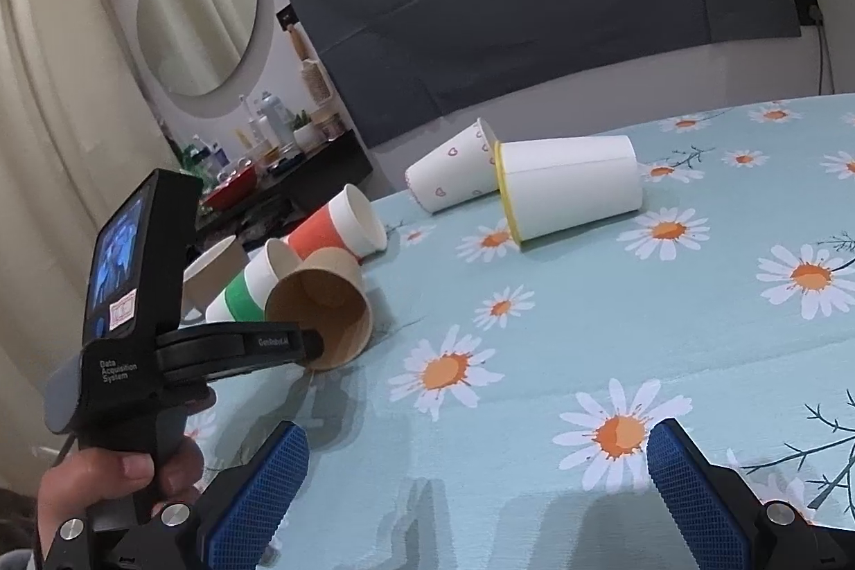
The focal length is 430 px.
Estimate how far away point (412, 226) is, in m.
0.431
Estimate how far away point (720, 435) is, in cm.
13.5
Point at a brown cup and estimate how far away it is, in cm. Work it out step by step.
Position in the image: (321, 296)
Endpoints: (295, 270), (362, 350)
Apparent size = √((362 − 295)² + (350 − 270)²) = 104 px
Actual size ≈ 6.7 cm
Distance = focal length × actual size ÷ apparent size = 430 × 6.7 ÷ 104 = 27.7 cm
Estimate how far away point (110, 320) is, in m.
0.125
